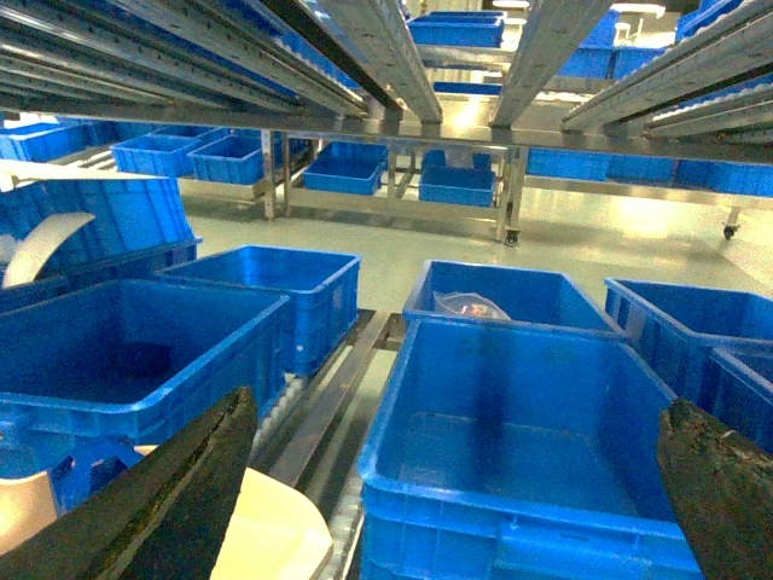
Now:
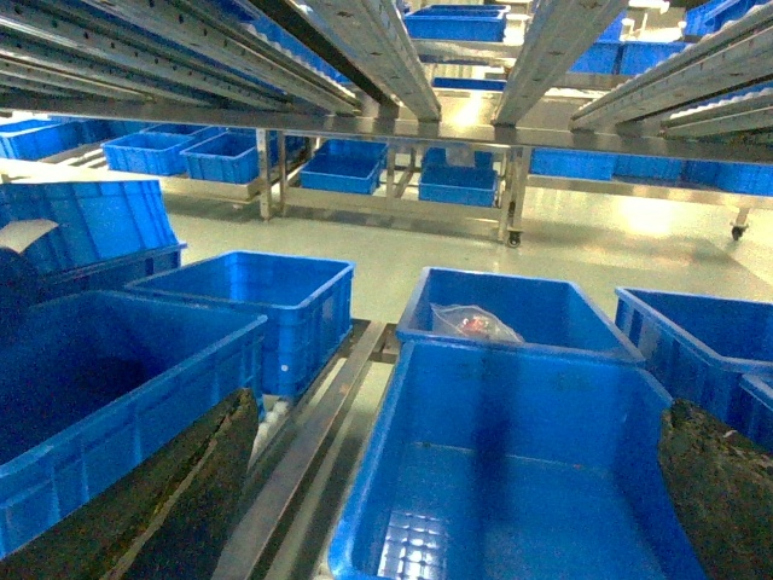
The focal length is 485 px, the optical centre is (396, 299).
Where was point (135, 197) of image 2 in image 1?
[157, 194]
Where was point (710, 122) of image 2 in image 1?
[691, 123]
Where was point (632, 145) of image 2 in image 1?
[617, 145]
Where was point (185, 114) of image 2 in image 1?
[204, 116]
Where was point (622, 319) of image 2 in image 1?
[611, 306]
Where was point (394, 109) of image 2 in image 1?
[398, 112]
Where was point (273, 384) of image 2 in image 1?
[290, 363]
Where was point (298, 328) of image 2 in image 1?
[313, 311]
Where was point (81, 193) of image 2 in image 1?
[110, 190]
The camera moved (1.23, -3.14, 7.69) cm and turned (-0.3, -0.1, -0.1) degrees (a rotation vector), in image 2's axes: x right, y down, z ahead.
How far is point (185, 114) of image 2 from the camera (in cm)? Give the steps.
Match in image 1: (204, 116)
Lens distortion: small
With the camera's turn undone = (204, 116) rotated by (0.3, 0.1, 0.1) degrees = (205, 113)
Shift in x = 205 - 185 = 20 px
Pixels from centre = 205 - 396 = -191 px
Depth = (focal length × move right - pixels from centre × move ahead) / shift = (485 × 1.23 - (-191) × 7.69) / 20 = (596.55 - (-1468.79)) / 20 = 2065.34 / 20 = 103.3 cm
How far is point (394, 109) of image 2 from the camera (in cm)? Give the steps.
Match in image 1: (398, 112)
Lens distortion: small
With the camera's turn undone = (398, 112) rotated by (0.3, 0.1, 0.1) degrees = (399, 109)
Shift in x = 399 - 394 = 5 px, too small to triangulate
Depth ≈ 97.3 cm
